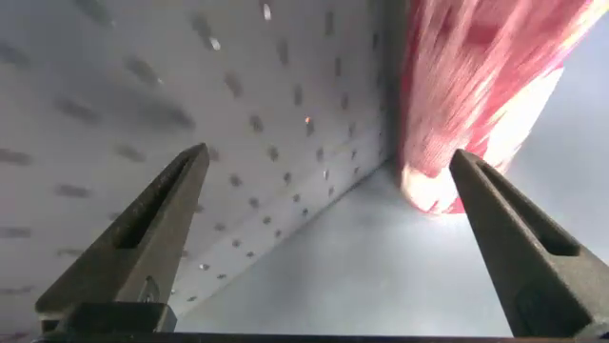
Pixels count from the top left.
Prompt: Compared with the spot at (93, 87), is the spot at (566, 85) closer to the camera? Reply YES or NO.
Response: NO

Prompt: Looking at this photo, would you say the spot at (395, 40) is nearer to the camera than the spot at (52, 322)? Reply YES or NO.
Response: NO

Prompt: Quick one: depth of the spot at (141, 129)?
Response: Maybe 12.3 centimeters.

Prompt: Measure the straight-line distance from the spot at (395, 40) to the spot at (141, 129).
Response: They're about 14.1 centimeters apart.

